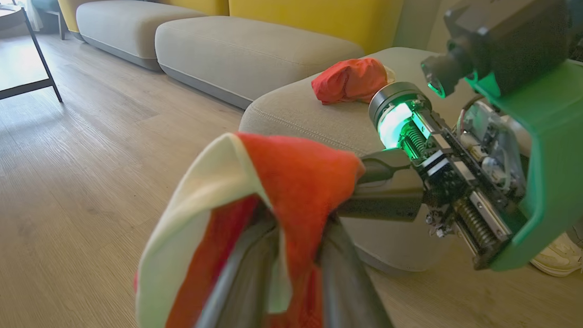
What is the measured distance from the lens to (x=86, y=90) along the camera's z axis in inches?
57.91

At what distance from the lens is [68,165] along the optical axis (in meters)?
0.97

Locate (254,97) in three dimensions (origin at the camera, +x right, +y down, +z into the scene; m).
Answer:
(-0.170, -0.307, 1.187)

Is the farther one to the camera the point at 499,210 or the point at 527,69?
the point at 499,210

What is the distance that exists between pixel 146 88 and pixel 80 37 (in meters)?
1.38

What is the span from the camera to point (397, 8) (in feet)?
4.29

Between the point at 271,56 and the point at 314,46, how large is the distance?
21.4cm

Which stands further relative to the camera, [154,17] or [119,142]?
[154,17]

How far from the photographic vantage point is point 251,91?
3.883 ft

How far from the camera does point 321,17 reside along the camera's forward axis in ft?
4.58

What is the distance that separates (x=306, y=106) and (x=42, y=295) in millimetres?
762

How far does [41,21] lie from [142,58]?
1867 mm

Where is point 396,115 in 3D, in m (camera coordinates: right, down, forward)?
(0.073, -0.034, 0.177)

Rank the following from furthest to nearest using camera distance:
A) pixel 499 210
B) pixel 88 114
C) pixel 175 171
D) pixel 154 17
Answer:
1. pixel 154 17
2. pixel 88 114
3. pixel 175 171
4. pixel 499 210

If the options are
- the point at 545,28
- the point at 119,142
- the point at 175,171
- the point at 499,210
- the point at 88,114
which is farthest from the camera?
the point at 88,114

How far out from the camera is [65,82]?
154.5 centimetres

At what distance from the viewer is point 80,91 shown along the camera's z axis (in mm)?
1455

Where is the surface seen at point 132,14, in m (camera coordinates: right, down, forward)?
(-1.022, -0.962, 1.638)

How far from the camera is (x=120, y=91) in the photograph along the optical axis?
4.882 feet

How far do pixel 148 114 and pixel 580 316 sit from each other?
1722mm

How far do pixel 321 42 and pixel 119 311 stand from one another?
3.882 feet

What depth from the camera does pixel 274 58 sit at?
1037 mm

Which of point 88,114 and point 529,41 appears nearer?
point 529,41
